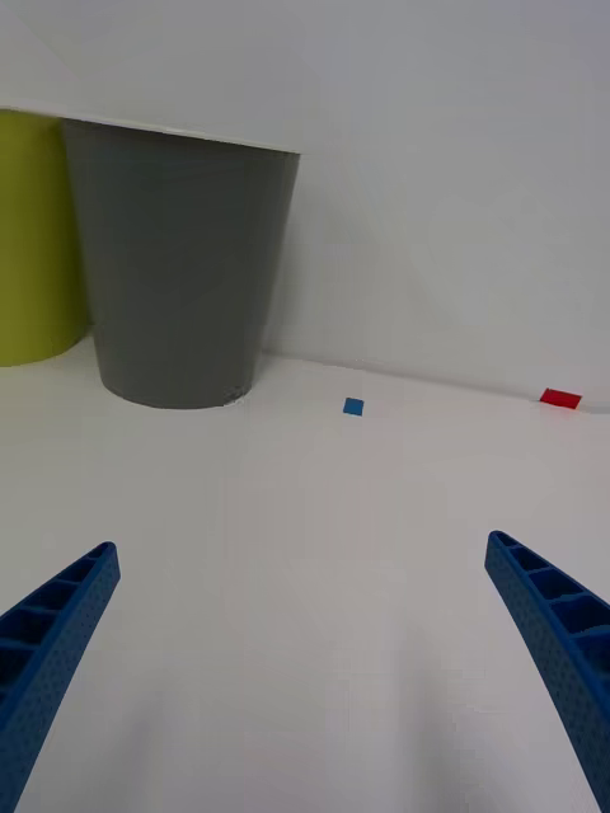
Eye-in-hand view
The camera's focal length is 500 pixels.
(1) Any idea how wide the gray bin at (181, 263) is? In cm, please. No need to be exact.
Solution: around 16 cm
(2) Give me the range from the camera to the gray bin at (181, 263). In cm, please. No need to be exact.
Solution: around 39 cm
